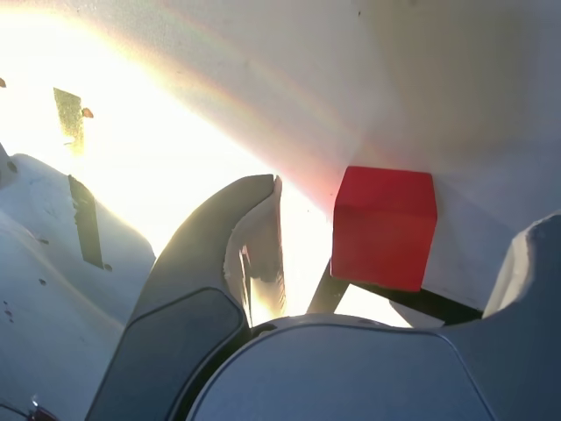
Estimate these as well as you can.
Q1. Test: the red cube width greater than 0.02 m? Write 1 for yes and 0 for no.
A1. 1

Q2. Give the depth of the red cube relative to the camera. Reply in plain English.
A2. The camera sees the red cube at a depth of 0.136 m.

